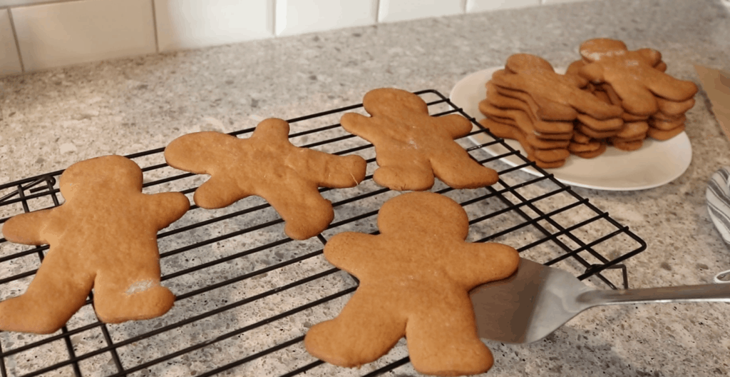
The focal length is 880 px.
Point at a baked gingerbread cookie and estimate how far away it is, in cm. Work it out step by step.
Location: (266, 174)
Endpoints: (165, 151), (355, 186)
Size in the image = √((355 - 165)² + (186 - 151)²) = 193 px
True size ≈ 10.7 cm
Distance = focal length × true size / size in the image = 880 × 10.7 / 193 = 48.8 cm
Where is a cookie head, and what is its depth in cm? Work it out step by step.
Location: (423, 215)
Endpoints: (378, 213), (468, 218)
Size in the image = √((468 - 378)² + (218 - 213)²) = 90 px
True size ≈ 4.8 cm
Distance = focal length × true size / size in the image = 880 × 4.8 / 90 = 46.9 cm
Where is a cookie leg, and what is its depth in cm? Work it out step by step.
Location: (356, 333)
Endpoints: (309, 352), (402, 318)
Size in the image = √((402 - 309)² + (352 - 318)²) = 99 px
True size ≈ 4.6 cm
Distance = focal length × true size / size in the image = 880 × 4.6 / 99 = 40.9 cm
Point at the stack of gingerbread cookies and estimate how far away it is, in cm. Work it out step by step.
Location: (585, 103)
Endpoints: (480, 111), (696, 91)
Size in the image = √((696 - 480)² + (111 - 91)²) = 217 px
True size ≈ 15.8 cm
Distance = focal length × true size / size in the image = 880 × 15.8 / 217 = 64.1 cm
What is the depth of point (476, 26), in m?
0.824
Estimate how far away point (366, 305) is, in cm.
42.1
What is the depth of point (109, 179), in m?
0.464
